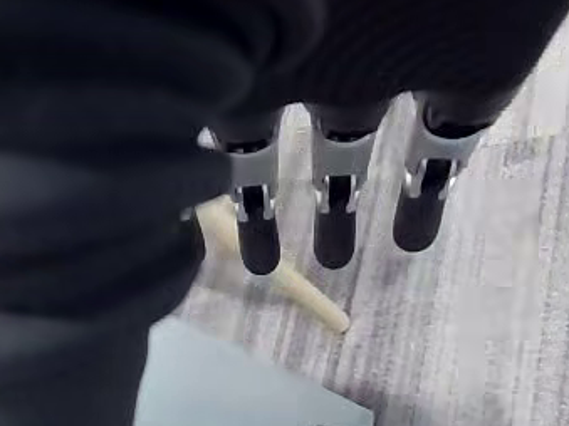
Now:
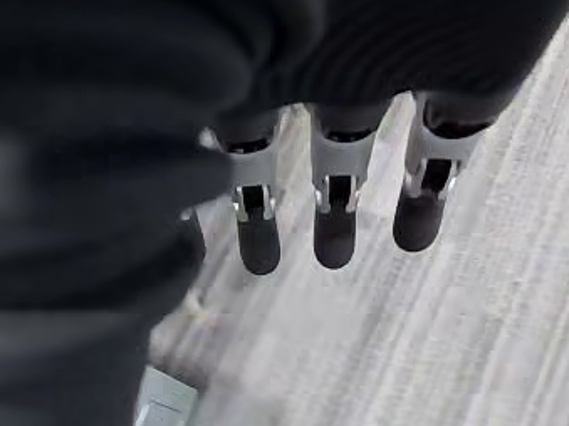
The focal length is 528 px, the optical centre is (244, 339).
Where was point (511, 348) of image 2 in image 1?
out of view
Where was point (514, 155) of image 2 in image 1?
out of view
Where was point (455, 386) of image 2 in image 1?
out of view
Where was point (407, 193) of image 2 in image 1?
on the gripper
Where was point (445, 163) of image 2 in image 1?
on the gripper
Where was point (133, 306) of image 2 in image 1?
on the gripper
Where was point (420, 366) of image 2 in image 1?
out of view
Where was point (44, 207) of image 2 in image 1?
on the gripper
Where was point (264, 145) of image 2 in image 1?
on the gripper
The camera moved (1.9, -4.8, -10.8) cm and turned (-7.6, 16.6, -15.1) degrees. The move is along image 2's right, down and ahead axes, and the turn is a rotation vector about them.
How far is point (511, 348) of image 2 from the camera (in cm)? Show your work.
In image 1: out of view, so can't triangulate
Depth ≈ 57.1 cm
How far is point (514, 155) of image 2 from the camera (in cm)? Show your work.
In image 1: out of view, so can't triangulate
Depth ≈ 63.8 cm
